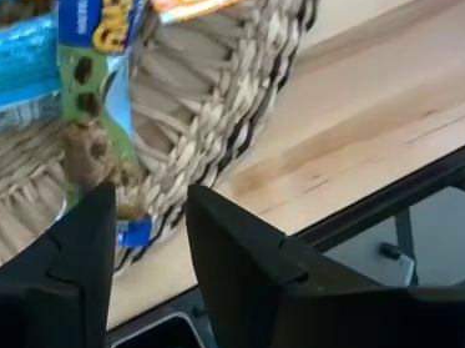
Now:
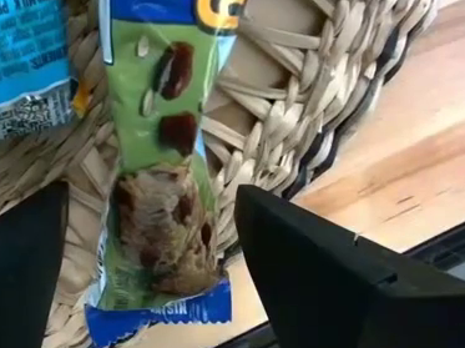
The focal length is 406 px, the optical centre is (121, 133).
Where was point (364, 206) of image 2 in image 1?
[287, 180]
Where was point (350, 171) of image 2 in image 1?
[272, 154]
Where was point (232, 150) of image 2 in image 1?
[180, 135]
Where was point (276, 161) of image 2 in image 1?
[209, 142]
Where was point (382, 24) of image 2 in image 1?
[268, 53]
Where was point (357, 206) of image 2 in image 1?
[282, 180]
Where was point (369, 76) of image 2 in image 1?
[266, 86]
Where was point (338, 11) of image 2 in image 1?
[239, 46]
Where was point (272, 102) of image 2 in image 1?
[203, 103]
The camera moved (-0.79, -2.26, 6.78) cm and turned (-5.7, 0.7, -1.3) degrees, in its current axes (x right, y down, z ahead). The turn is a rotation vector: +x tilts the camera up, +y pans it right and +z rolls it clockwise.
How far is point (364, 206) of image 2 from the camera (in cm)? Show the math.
In image 1: (287, 180)
Lens distortion: small
With the camera's turn undone = (287, 180) rotated by (5.7, -0.7, 1.3) degrees = (279, 143)
Disparity in x = 279 − 364 = -85 px
Pixels from centre = 279 − 121 = 158 px
Depth = (focal length × move right − pixels from centre × move ahead) / disparity = (406 × (-0.79) − 158 × 6.78) / (-85) = (-320.74 − 1071.24) / (-85) = -1391.98 / (-85) = 16.4 cm
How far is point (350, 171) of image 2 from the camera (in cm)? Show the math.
In image 1: (272, 154)
Lens distortion: small
With the camera's turn undone = (272, 154) rotated by (5.7, -0.7, 1.3) degrees = (266, 117)
Disparity in x = 266 − 350 = -84 px
Pixels from centre = 266 − 121 = 145 px
Depth = (focal length × move right − pixels from centre × move ahead) / disparity = (406 × (-0.79) − 145 × 6.78) / (-84) = (-320.74 − 983.1) / (-84) = -1303.84 / (-84) = 15.5 cm
